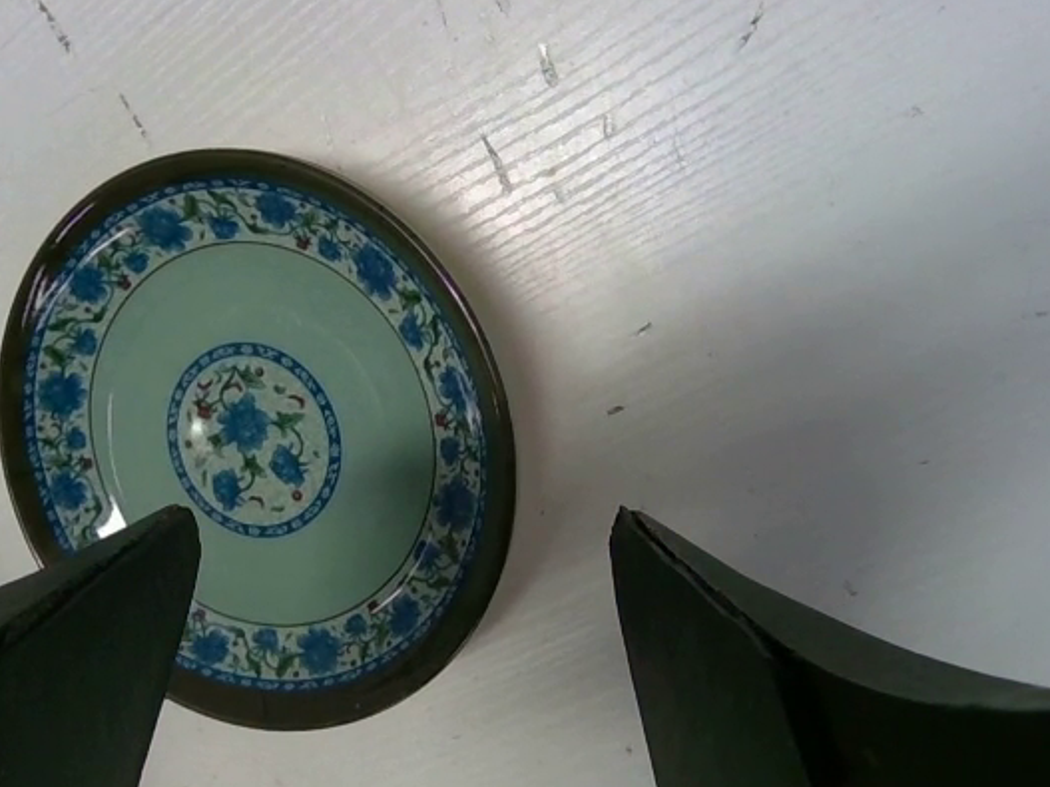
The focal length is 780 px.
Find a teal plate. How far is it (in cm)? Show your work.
Pixel: (240, 345)
Edge pixels: (61, 223), (460, 641)
Apparent size = √((460 - 61)² + (641 - 223)²) = 578 px
Actual size ≈ 14.8 cm
Distance = focal length × actual size / apparent size = 780 × 14.8 / 578 = 20.0 cm
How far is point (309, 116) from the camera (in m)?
0.203
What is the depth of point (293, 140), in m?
0.206
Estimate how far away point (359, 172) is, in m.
0.203
